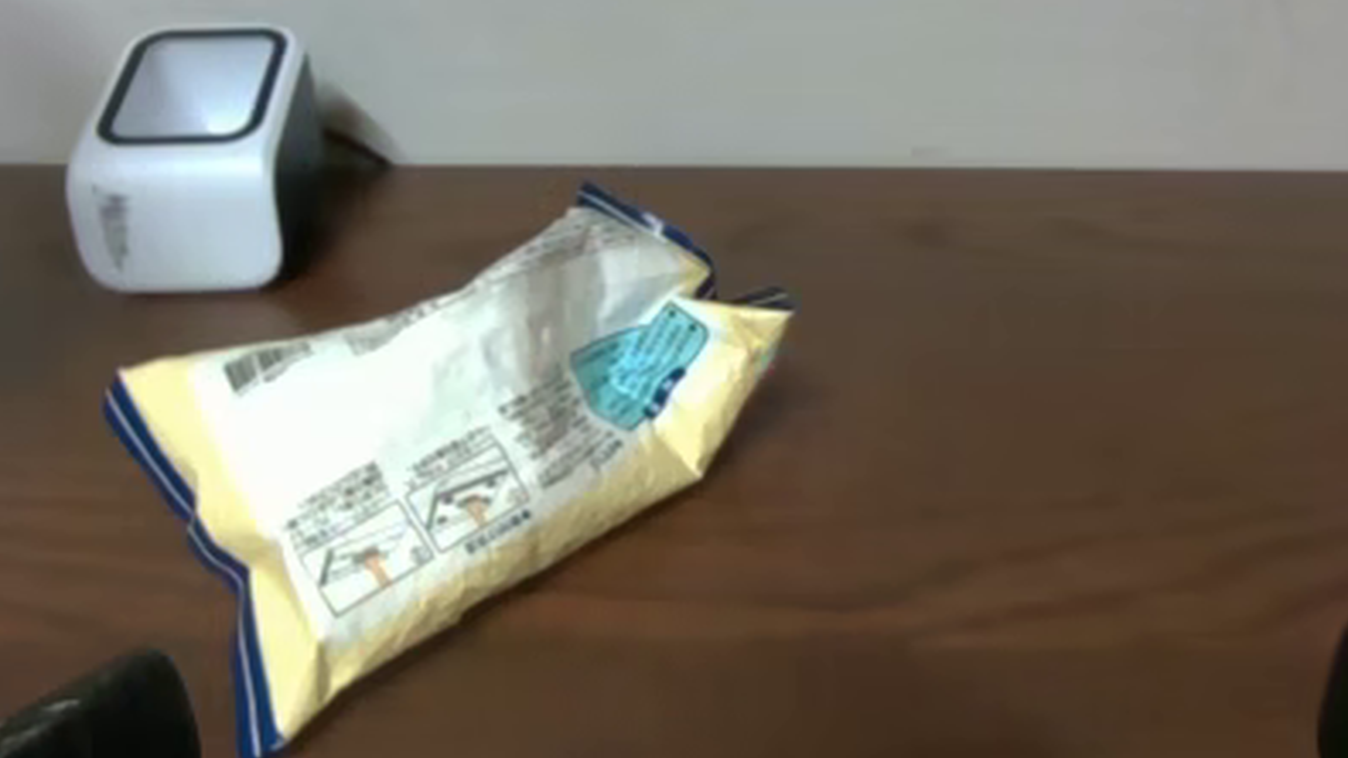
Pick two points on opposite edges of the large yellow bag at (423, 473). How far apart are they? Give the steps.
Physical span ≈ 17.8 cm
Edges: (205, 560), (779, 333)
Apparent span = √((779 − 205)² + (560 − 333)²) = 617 px
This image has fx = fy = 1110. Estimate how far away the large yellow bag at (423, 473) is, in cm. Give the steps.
Depth = focal length × physical span ÷ apparent span = 1110 × 17.8 ÷ 617 = 32.0 cm
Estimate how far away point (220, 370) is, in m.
0.32
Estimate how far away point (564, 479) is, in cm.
32.0
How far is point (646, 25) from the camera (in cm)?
56.6
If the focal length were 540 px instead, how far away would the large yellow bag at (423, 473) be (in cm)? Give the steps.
Depth = focal length × physical span ÷ apparent span = 540 × 17.8 ÷ 617 = 15.6 cm
